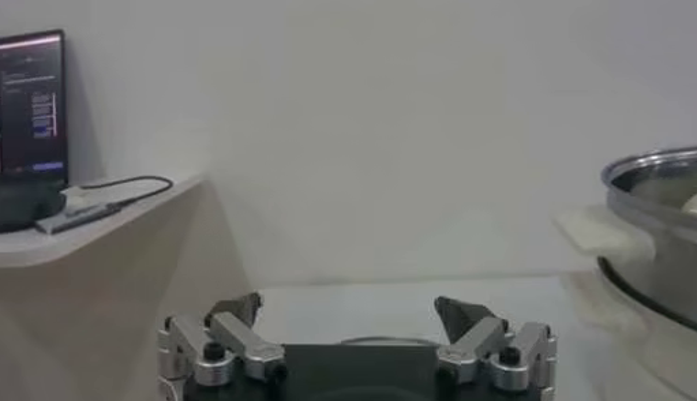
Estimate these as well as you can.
**0.4m — is the surface at <321, 156> closer than that to the camera? True or false?**
False.

**quick q: the surface at <42, 79> under 0.5m from the cam? True or false?**
False.

**Guess how far the surface at <383, 87> is from the lens. Measure in metres. Digits only.**
0.669

